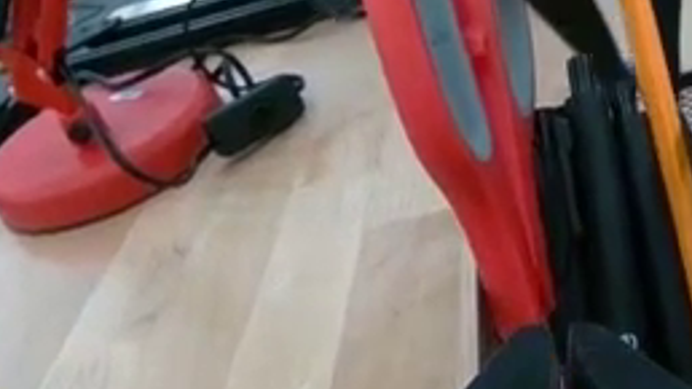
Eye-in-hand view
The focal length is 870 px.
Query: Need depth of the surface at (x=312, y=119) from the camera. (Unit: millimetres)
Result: 509 mm, roughly.
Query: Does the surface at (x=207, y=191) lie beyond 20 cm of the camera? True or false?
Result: True
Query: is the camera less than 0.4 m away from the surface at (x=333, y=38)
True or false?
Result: False
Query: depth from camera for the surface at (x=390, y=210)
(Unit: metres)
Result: I'd say 0.402 m.
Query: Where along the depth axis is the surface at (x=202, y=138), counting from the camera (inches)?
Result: Looks like 20.0 in.
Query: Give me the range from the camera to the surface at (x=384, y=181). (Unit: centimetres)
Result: Looks like 42.7 cm.
